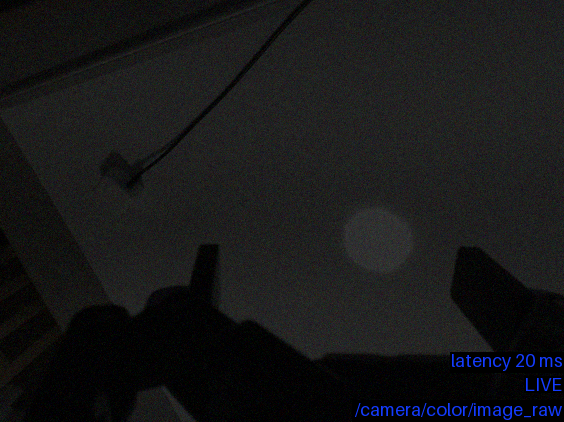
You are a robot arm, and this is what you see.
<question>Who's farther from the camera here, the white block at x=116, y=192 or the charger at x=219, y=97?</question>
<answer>The white block</answer>
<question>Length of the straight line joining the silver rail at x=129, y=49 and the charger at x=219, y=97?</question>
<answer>10.6 cm</answer>
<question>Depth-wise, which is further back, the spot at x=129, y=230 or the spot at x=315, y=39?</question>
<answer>The spot at x=129, y=230</answer>
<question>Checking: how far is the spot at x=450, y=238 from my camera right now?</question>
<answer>43.3 cm</answer>
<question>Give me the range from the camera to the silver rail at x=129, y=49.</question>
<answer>43.2 cm</answer>
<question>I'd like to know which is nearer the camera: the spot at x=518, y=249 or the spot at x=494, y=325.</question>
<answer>The spot at x=494, y=325</answer>
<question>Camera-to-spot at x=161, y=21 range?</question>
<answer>41.8 cm</answer>
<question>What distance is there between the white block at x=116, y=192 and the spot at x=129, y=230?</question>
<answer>7.9 cm</answer>
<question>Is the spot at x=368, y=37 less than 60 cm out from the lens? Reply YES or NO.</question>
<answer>YES</answer>
